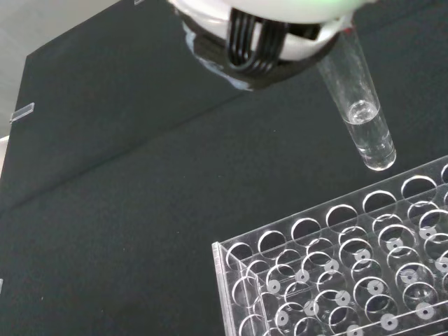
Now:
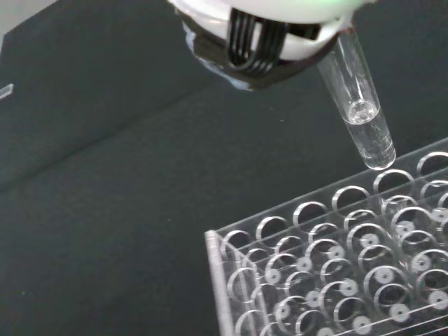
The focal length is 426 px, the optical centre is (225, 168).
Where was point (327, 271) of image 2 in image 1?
[321, 281]
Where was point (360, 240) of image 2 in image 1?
[353, 254]
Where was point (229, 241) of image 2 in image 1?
[232, 253]
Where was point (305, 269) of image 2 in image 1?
[303, 280]
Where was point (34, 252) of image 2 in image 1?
[52, 261]
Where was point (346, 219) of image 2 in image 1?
[339, 235]
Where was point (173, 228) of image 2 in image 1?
[182, 240]
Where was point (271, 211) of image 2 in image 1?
[271, 226]
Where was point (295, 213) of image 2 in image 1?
[292, 228]
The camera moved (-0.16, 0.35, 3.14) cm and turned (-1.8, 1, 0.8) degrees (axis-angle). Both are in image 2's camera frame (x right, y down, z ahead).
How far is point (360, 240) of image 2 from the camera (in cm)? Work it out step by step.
Same point in image 1: (353, 254)
Lens distortion: small
Corrected for the turn = (353, 254) rotated by (1.8, -1, -0.8) degrees = (345, 238)
Disparity in x = 345 - 360 = -15 px
Pixels from centre = 345 - 225 = 120 px
Depth = (focal length * move right - pixels from centre * move ahead) / disparity = (426 * (-0.16) - 120 * 3.14) / (-15) = (-68.16 - 376.8) / (-15) = -444.96 / (-15) = 29.7 cm
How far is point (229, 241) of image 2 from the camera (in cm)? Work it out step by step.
Same point in image 1: (232, 253)
Lens distortion: small
Corrected for the turn = (232, 253) rotated by (1.8, -1, -0.8) degrees = (226, 239)
Disparity in x = 226 - 229 = -3 px, too small to triangulate
Depth: about 31.2 cm
